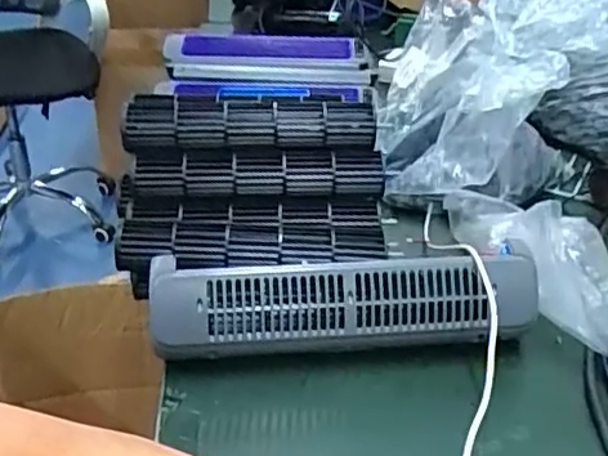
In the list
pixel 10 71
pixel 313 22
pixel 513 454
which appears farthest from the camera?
pixel 10 71

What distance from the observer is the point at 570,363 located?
57.3cm

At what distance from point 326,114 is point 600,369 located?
29.8cm

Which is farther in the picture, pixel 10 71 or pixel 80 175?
pixel 80 175

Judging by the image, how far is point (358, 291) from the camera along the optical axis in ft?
1.822

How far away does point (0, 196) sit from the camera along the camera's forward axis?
1820mm

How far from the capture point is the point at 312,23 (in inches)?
45.53

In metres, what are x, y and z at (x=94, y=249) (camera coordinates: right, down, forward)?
(-0.518, 0.053, 1.779)

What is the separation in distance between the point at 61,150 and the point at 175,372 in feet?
4.555

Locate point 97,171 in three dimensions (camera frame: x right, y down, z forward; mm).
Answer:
(-530, -144, 1843)

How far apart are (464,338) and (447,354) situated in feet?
0.060

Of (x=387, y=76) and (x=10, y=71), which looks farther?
(x=10, y=71)

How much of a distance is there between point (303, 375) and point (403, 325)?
0.086m

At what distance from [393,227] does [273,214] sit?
0.372ft

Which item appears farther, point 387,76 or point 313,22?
point 313,22

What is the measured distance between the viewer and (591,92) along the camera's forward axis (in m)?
0.863

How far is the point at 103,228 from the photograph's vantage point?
69.15 inches

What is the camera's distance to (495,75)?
0.685 m

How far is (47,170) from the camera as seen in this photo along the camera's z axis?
1.790 meters

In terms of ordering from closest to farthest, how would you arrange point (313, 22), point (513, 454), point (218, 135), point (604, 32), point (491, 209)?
point (513, 454) < point (218, 135) < point (491, 209) < point (604, 32) < point (313, 22)

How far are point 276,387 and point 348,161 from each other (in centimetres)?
20.3

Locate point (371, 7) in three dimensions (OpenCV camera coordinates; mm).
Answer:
(102, -335, 1106)

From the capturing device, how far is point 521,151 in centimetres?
77.8
